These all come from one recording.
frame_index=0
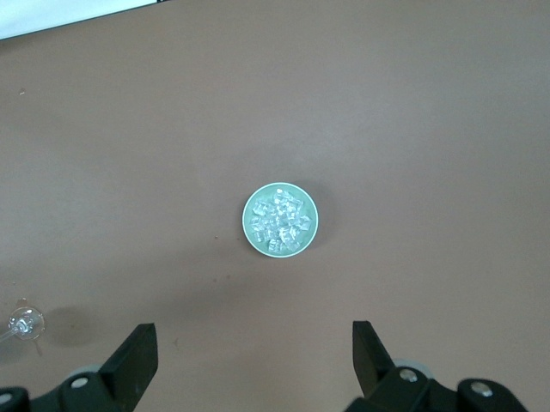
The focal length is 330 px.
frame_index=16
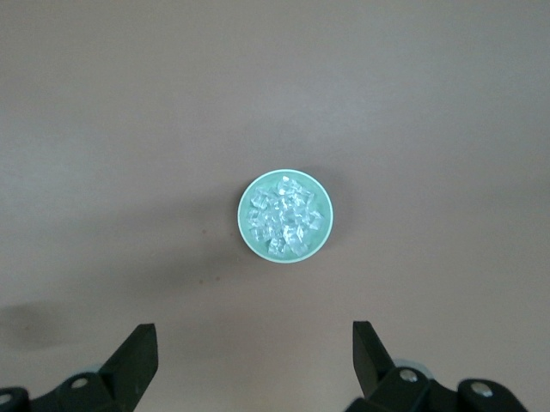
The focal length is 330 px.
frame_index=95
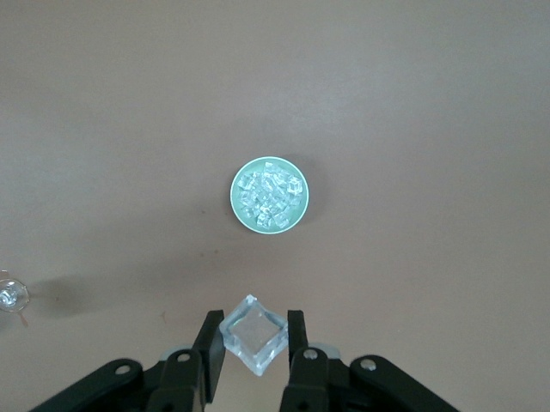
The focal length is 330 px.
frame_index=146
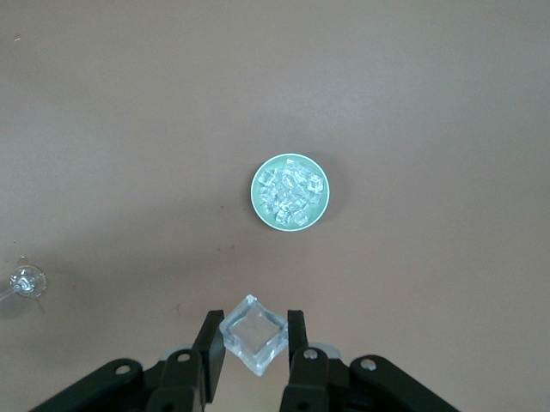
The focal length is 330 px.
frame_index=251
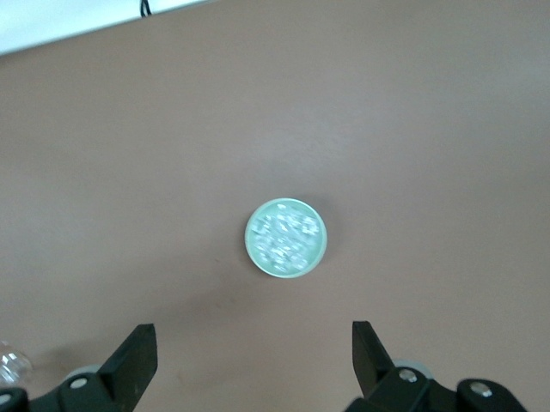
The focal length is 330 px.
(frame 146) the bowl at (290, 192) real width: 5.3 inches
